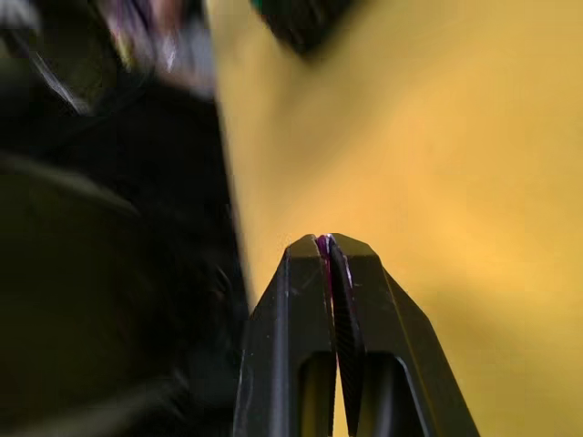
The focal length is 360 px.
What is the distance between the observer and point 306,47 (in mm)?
165

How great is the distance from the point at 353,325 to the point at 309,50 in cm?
16.2

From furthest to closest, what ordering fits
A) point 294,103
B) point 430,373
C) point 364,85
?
point 294,103 > point 364,85 > point 430,373

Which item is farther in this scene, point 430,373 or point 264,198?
point 264,198

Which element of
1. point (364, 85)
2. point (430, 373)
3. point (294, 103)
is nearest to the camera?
point (430, 373)

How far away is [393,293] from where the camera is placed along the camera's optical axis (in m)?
0.07

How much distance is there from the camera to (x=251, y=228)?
0.715 ft

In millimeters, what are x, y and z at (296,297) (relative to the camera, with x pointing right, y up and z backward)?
(1, -15, -65)

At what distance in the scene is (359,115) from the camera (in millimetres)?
153

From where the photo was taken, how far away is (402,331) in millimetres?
62

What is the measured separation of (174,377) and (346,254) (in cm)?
23.8

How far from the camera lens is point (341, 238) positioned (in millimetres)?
88

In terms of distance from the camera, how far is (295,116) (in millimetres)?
191

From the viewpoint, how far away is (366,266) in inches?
2.89

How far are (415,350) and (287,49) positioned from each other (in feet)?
0.62

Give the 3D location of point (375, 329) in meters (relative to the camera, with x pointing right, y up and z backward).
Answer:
(0.014, -0.020, -0.061)

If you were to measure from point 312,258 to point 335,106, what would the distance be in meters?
0.11

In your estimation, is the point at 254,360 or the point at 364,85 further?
the point at 364,85

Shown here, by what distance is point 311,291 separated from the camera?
0.217 ft

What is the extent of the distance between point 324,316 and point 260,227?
0.15m

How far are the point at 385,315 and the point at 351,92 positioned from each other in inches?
4.73

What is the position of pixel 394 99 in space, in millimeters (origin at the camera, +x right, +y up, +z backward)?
(40, 45, -138)

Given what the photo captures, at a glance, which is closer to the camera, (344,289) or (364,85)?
(344,289)
